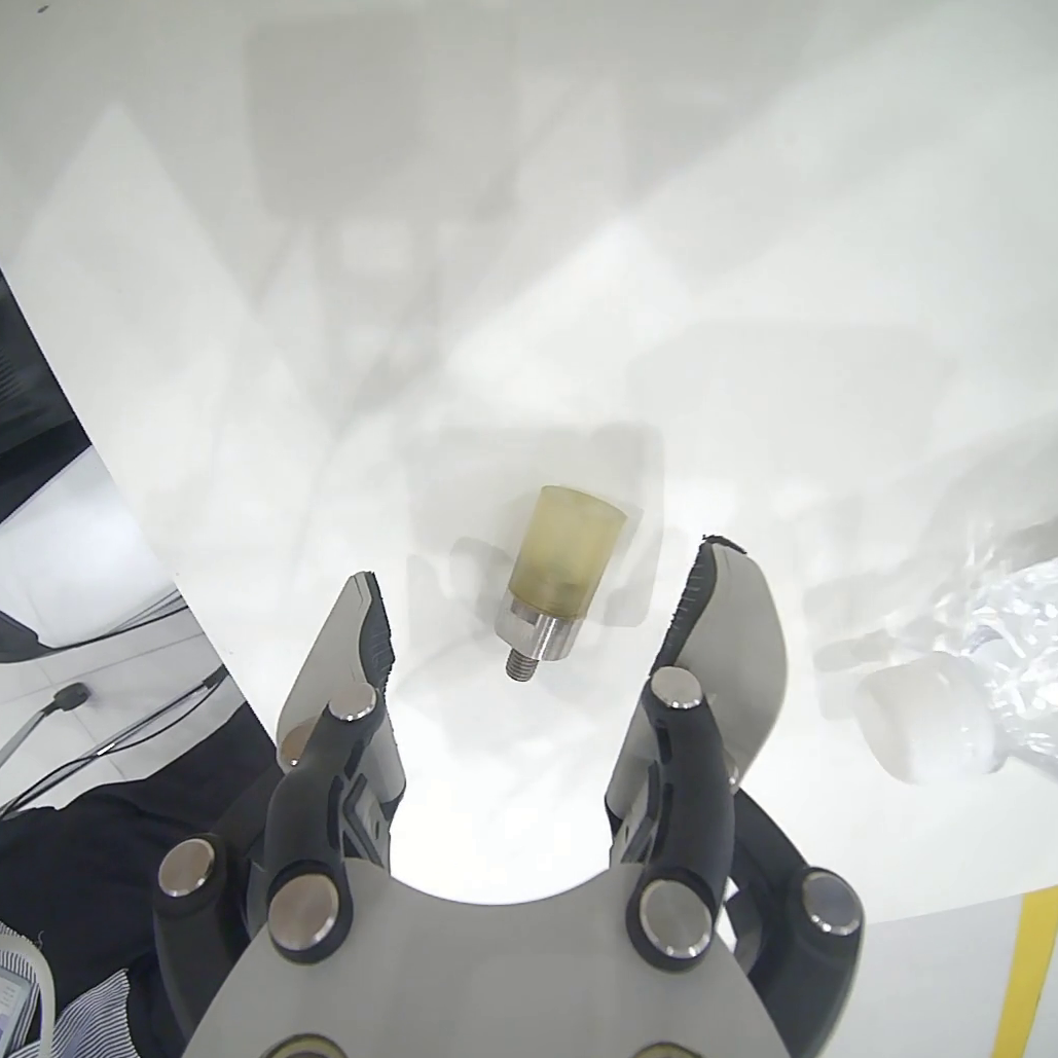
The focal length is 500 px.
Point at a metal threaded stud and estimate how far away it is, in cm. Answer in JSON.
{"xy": [560, 575], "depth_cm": 14.1}
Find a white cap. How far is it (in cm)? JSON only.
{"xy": [914, 721], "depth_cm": 12.0}
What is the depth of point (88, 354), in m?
0.157
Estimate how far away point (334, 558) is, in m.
0.173
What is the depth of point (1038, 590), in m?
0.123
